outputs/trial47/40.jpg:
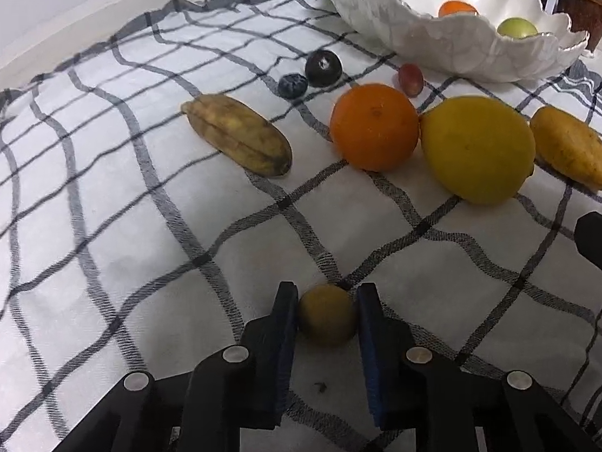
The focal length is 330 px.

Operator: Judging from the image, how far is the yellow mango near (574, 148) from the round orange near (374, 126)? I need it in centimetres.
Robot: Looks like 13.6 cm.
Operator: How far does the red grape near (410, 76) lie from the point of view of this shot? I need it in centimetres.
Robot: That's 23.1 cm.
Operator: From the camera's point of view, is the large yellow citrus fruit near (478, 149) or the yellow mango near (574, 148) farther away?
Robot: It's the yellow mango.
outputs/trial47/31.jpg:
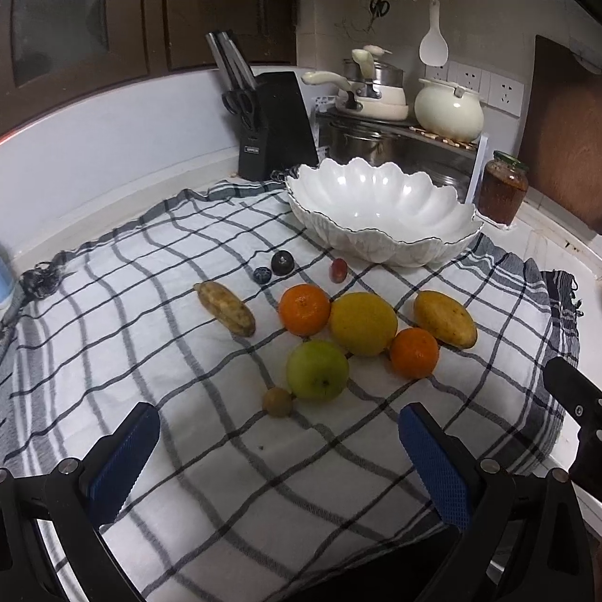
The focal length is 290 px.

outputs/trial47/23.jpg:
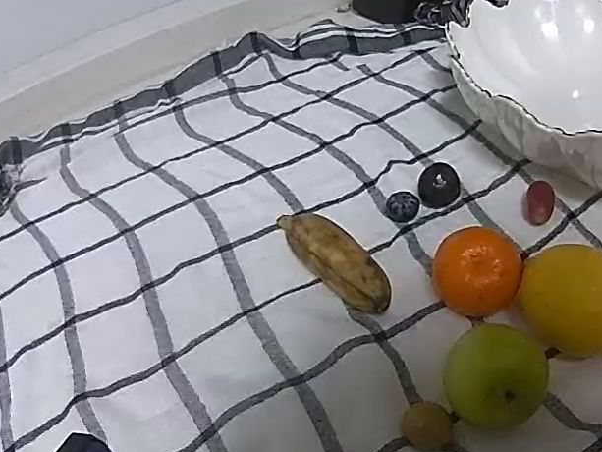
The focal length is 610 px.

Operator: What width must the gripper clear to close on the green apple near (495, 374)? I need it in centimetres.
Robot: I'd put it at 5.0 cm.
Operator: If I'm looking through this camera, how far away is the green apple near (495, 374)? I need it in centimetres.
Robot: 25.8 cm, roughly.
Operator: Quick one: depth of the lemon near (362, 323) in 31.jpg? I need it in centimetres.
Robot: Depth: 23.5 cm.
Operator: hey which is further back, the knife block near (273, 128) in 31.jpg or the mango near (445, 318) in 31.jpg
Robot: The knife block is deeper.
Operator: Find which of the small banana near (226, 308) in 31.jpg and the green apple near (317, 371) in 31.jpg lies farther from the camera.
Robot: The small banana is farther.
